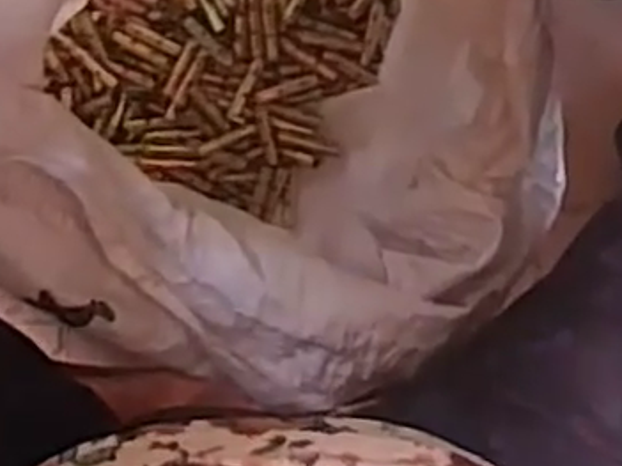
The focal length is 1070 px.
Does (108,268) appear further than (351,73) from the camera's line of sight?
No

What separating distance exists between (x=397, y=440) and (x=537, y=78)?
18.6cm

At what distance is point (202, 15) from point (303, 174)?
0.408 ft

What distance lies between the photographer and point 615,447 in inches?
16.32

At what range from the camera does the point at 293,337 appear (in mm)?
549

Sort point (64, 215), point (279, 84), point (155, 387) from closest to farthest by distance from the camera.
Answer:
point (64, 215) < point (155, 387) < point (279, 84)

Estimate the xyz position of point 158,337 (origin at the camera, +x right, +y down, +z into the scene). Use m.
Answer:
(-0.080, 0.054, 0.563)

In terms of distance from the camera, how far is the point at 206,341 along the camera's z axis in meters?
0.564

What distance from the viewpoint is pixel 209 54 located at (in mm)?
688

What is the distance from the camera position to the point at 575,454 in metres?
0.427

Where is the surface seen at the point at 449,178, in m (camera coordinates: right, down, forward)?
(0.068, -0.028, 0.537)

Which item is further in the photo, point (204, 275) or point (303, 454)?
point (204, 275)

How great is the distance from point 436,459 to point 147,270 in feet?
0.646

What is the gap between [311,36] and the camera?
27.05 inches

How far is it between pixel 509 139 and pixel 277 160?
0.220m

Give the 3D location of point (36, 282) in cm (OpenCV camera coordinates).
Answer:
(-13.4, 2.4, 52.0)

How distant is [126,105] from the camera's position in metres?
0.725

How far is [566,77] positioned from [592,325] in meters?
0.407

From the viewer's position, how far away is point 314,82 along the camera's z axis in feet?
2.275

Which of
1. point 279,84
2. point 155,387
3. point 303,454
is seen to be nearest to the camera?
point 303,454

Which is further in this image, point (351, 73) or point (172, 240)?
point (351, 73)

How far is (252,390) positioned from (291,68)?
227 mm

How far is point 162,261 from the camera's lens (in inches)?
21.71
